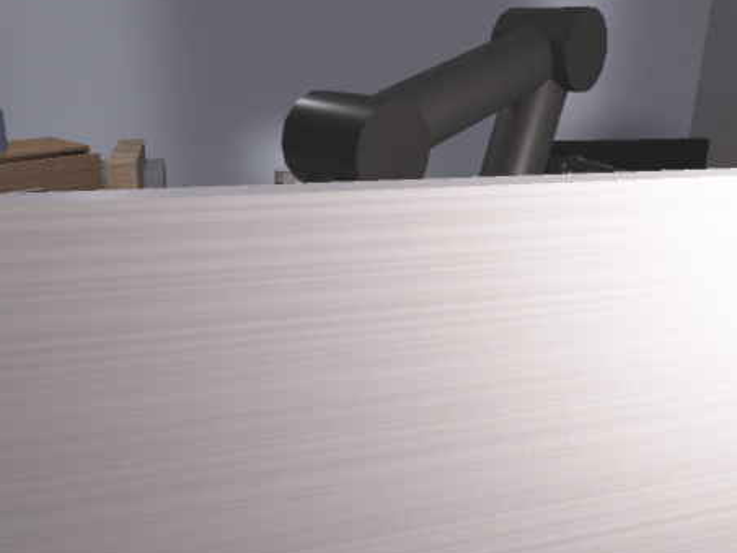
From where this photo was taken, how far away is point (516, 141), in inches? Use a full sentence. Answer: From the viewpoint of this photo, point (516, 141) is 33.2 in away.
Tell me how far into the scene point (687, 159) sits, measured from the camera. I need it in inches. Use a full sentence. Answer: Point (687, 159) has a depth from the camera of 85.6 in.
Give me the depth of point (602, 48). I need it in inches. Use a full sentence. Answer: In camera coordinates, point (602, 48) has a depth of 33.7 in.
